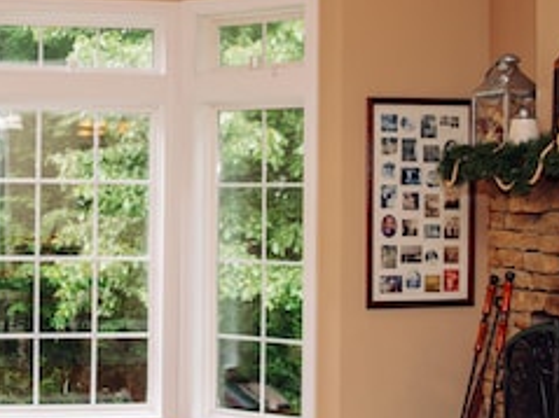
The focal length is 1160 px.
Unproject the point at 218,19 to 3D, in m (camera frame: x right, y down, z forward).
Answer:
(-0.29, -0.89, 5.47)

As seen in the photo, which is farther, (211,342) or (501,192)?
(211,342)

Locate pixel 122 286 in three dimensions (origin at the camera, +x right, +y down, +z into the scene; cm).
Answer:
(-75, 37, 553)

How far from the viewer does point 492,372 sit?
4.66m

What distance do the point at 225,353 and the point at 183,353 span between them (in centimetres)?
20

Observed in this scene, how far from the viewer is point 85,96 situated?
543cm

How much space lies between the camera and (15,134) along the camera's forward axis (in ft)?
17.8

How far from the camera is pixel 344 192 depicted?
5.11 metres

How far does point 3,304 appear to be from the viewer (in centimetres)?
539

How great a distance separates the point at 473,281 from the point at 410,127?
751 millimetres

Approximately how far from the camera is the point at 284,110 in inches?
210

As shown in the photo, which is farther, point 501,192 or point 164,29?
point 164,29

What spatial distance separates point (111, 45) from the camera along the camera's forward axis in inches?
216

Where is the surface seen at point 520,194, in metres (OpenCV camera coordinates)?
(0.82, -0.05, 4.02)

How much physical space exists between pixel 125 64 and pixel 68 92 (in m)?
0.30

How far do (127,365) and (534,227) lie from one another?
2.24 metres

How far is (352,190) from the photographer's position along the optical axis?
5.12 m

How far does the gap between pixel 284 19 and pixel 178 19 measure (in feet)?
1.74

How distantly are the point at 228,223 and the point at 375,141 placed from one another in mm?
823

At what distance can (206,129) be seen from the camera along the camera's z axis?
548cm
